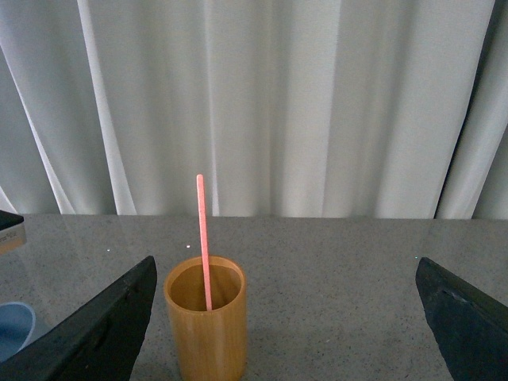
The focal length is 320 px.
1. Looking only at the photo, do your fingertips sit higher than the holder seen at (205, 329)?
yes
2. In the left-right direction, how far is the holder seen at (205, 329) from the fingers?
left: 5.3 centimetres
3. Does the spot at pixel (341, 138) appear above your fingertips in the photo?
yes
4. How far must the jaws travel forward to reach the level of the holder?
around 11.1 centimetres
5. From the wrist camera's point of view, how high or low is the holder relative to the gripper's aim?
down: 18.0 centimetres
